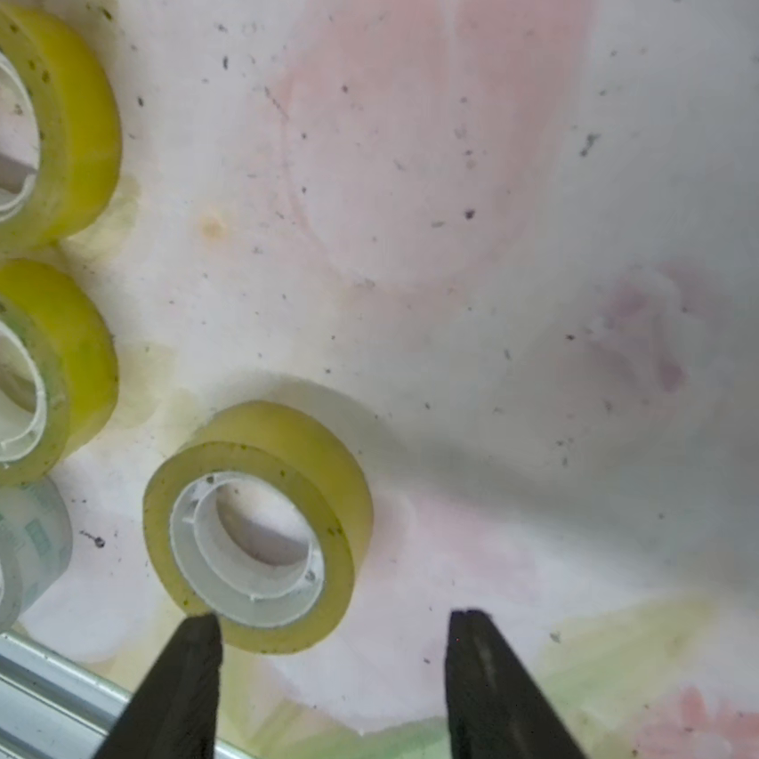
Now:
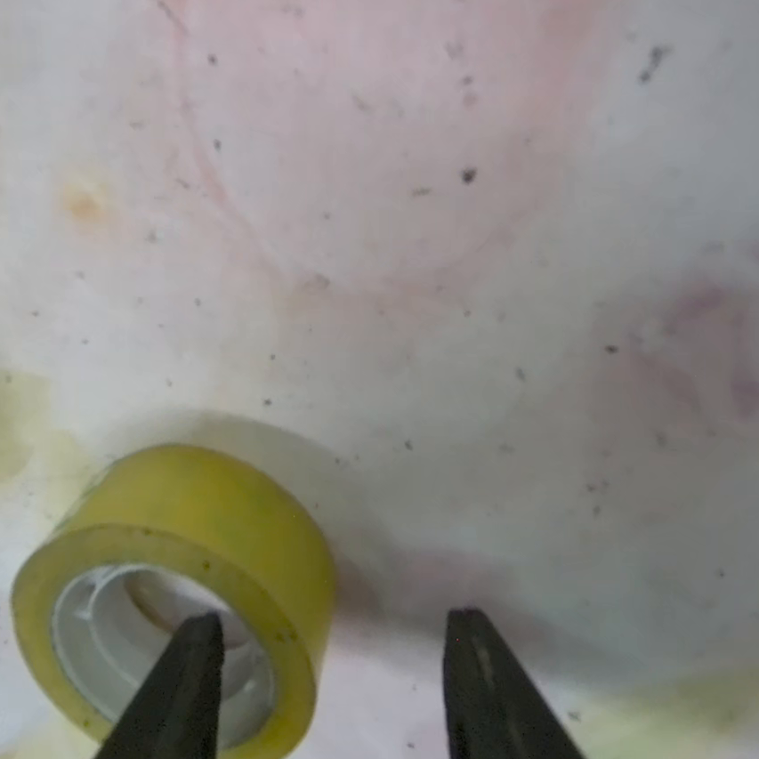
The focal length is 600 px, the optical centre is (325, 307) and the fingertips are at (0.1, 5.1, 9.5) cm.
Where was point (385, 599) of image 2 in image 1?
[409, 529]
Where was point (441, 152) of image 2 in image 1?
[452, 198]
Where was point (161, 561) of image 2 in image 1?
[250, 471]
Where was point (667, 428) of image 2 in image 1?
[613, 398]
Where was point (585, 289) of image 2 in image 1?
[549, 293]
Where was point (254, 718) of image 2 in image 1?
[307, 595]
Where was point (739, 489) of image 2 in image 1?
[669, 447]
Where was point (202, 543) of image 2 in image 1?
[280, 456]
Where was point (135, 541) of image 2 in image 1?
[235, 454]
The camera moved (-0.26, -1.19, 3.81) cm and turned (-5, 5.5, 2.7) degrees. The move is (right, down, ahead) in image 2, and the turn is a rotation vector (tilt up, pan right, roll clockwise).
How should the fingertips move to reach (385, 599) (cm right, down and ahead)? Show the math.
Match in image 1: (409, 529)
Lens distortion: small
Without the rotation = (409, 529) rotated by (5, -5.5, -2.7) degrees = (358, 467)
Disparity in y = 467 - 599 = -132 px
Pixels from centre = 467 - 307 = 160 px
Depth = (focal length * move down - pixels from centre * move ahead) / disparity = (600 * (-1.19) - 160 * 3.81) / (-132) = (-714 - 609.6) / (-132) = -1323.6 / (-132) = 10.0 cm
Right of the camera ~ 1.0 cm
Down from the camera ~ 4.5 cm
Offset = (right, down, depth) - fingertips = (1.0, 4.5, 10.0) - (0.1, 5.1, 9.5) = (0.9, -0.6, 0.5) cm
Is that point where the fingertips would close? maybe
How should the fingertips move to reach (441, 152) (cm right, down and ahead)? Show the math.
Match in image 1: (452, 198)
Lens distortion: small
Without the rotation = (452, 198) rotated by (5, -5.5, -2.7) degrees = (388, 140)
Disparity in x = 388 - 441 = -53 px
Pixels from centre = 388 - 325 = 63 px
Depth = (focal length * move right - pixels from centre * move ahead) / disparity = (600 * (-0.26) - 63 * 3.81) / (-53) = (-156 - 240.03) / (-53) = -396.03 / (-53) = 7.5 cm
Right of the camera = (x - centre x) * depth / focal length = (441 - 325) * 7.5 / 600 = 1.4 cm
Down from the camera = (y - centre y) * depth / focal length = (152 - 307) * 7.5 / 600 = -1.9 cm
Offset = (right, down, depth) - fingertips = (1.4, -1.9, 7.5) - (0.1, 5.1, 9.5) = (1.3, -7.0, -2.0) cm
Is that point where the fingertips would close? no
